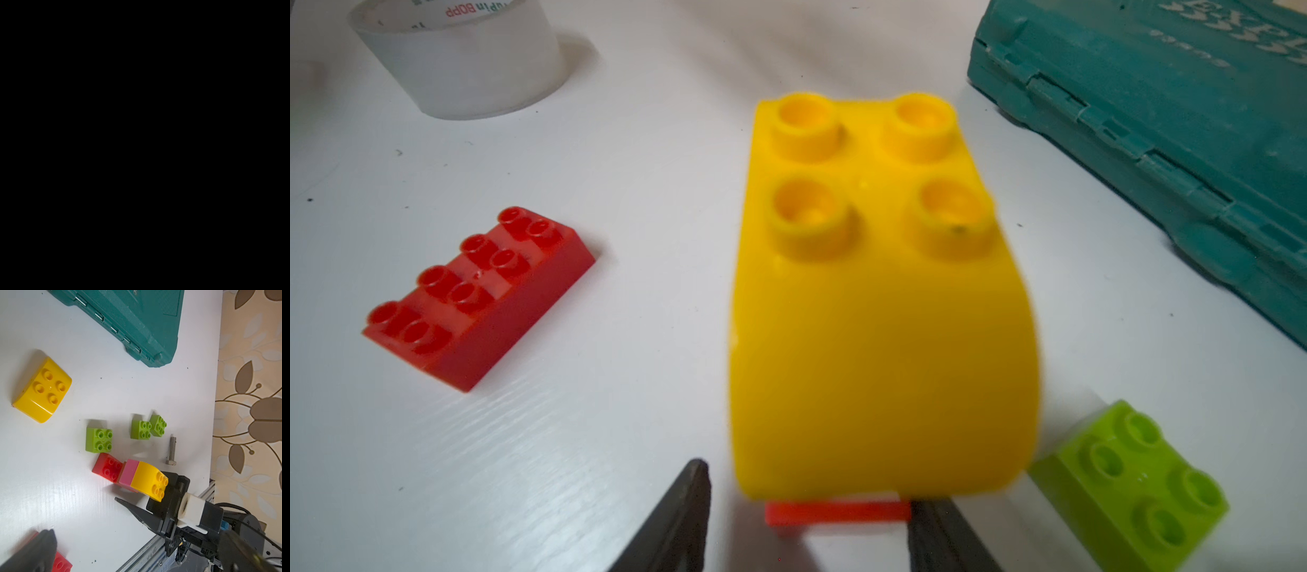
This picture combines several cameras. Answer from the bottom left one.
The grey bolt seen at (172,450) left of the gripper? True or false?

False.

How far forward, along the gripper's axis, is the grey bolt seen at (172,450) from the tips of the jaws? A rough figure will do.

About 30 centimeters.

